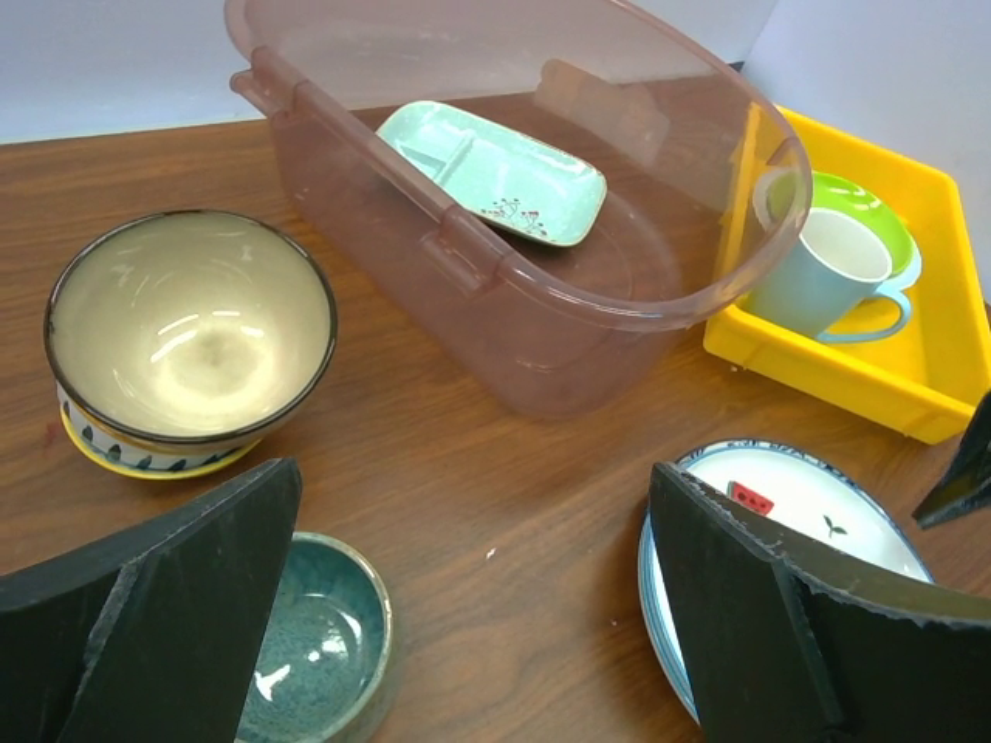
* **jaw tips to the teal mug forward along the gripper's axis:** 0.304 m.
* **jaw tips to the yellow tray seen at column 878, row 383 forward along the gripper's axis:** 0.226 m.
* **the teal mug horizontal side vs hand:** Right.
